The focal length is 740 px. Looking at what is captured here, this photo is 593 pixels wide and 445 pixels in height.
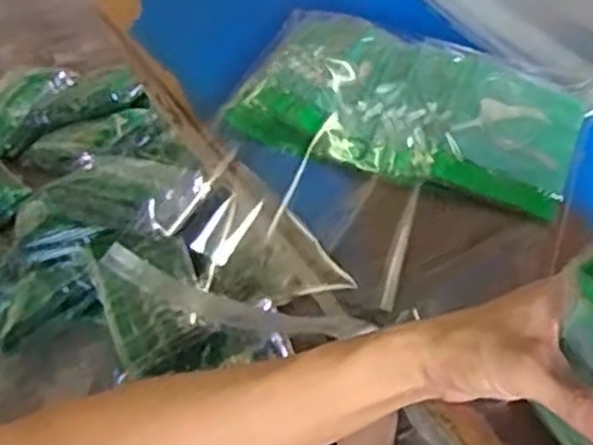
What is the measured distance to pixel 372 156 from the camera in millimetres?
592

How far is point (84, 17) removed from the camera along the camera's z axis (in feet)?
6.38

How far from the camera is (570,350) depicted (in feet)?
1.37

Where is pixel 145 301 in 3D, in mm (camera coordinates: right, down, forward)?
(-240, 122, 1307)

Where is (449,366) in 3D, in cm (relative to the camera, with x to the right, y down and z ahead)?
(8.8, 8.0, 43.0)

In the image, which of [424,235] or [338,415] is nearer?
[338,415]

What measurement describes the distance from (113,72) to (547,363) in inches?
56.12

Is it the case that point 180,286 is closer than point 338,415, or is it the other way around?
point 338,415

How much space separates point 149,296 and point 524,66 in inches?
33.28

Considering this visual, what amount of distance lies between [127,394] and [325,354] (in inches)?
4.49

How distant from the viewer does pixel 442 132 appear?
0.59 meters

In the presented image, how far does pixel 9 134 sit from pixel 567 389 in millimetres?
1596

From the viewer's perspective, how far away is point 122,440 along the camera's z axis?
17.57 inches

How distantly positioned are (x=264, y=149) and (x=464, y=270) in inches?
7.93

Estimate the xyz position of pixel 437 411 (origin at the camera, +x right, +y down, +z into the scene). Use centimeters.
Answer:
(9.3, 12.0, 49.0)

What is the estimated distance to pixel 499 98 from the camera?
0.60 m

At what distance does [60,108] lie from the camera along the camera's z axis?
171.3 centimetres

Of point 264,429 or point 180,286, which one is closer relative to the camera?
point 264,429

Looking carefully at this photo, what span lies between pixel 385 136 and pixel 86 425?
29.9 cm

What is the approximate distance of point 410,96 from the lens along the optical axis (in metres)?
0.62

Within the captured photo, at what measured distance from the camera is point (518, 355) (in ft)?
1.34
